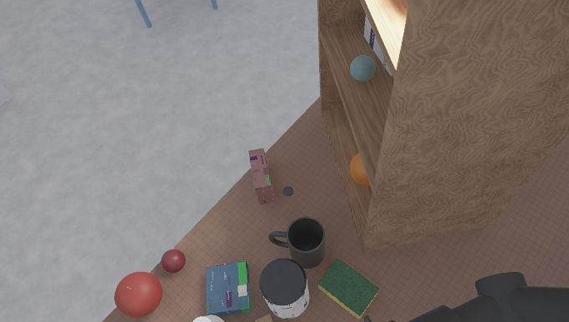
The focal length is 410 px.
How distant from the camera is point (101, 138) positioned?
1.994m

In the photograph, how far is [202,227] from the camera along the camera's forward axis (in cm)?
81.5

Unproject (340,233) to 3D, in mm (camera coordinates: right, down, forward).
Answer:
(107, 138, 781)

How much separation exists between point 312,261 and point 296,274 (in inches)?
3.52

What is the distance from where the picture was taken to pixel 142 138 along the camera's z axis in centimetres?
197.2

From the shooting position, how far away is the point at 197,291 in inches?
29.49

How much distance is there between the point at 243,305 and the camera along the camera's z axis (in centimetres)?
69.9

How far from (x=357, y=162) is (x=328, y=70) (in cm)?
19.2

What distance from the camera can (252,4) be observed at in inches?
94.91

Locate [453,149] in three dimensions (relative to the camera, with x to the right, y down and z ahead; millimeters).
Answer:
(203, -13, 489)

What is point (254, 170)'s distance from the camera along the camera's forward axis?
79.1 cm

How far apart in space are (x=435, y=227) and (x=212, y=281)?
401 mm

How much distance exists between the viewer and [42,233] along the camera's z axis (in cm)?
176.0

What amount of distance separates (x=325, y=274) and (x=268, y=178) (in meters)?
0.202

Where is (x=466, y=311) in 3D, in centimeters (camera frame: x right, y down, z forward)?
(20.9, 17.3, 46.1)

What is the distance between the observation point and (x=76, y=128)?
2042 mm
